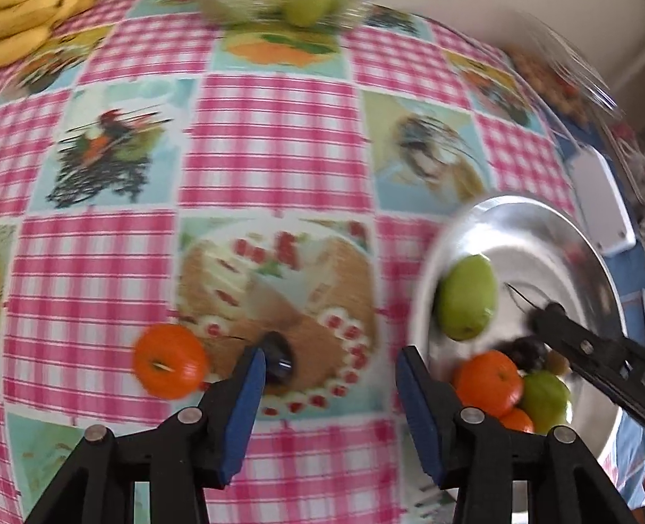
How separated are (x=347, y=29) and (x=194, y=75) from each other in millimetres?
169

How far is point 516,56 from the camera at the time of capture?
1.147ft

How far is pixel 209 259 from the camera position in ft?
0.585

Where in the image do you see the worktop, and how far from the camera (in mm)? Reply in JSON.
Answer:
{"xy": [277, 145], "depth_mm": 212}

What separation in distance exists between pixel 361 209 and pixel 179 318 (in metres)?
0.131

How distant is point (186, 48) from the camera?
229 millimetres

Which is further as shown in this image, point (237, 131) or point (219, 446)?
point (237, 131)

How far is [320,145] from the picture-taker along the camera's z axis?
22.0cm

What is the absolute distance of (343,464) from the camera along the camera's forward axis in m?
0.154

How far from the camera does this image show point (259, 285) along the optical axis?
179 millimetres

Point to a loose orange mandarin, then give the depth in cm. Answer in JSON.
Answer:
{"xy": [169, 360], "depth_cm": 12.9}

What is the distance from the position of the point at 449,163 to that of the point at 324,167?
10.7 centimetres

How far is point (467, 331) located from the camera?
0.558 feet

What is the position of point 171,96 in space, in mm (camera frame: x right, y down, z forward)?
(-116, -128, 209)

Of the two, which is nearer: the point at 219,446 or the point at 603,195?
the point at 219,446

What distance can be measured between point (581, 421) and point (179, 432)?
298mm

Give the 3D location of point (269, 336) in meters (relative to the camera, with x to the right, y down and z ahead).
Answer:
(-0.026, 0.036, 0.155)

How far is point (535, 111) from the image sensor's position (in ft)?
1.040

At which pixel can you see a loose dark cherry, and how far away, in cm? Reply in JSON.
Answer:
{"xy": [279, 356], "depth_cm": 15.1}
